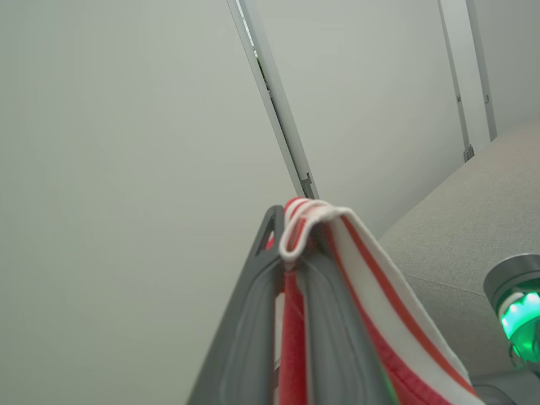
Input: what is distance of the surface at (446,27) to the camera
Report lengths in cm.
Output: 114.1
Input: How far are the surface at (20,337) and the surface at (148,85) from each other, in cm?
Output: 50.3
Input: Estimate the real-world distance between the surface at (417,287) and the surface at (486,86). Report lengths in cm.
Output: 118.2
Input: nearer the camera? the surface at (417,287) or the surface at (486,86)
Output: surface at (417,287)
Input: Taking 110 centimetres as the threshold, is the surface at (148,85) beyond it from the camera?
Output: No
